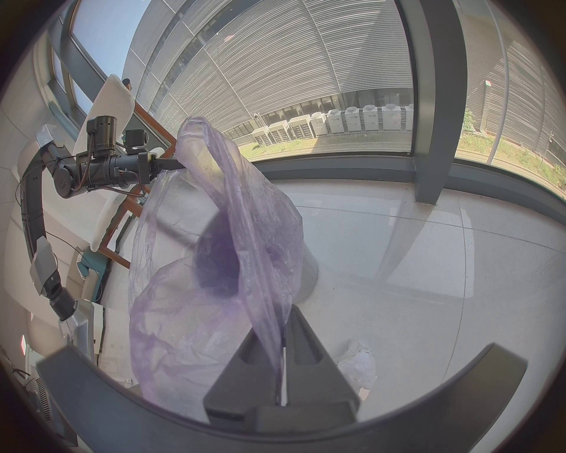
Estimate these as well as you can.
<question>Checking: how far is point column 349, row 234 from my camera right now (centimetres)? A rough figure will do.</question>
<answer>roughly 44 centimetres</answer>
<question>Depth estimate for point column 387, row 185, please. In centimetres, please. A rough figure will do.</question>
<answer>roughly 45 centimetres</answer>
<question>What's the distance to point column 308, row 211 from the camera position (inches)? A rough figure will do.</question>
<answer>roughly 22 inches</answer>
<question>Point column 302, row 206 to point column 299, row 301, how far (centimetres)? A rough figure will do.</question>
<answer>roughly 34 centimetres</answer>
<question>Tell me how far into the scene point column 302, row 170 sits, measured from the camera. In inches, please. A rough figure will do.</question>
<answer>roughly 25 inches</answer>
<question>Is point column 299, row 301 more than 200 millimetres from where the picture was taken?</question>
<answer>yes</answer>
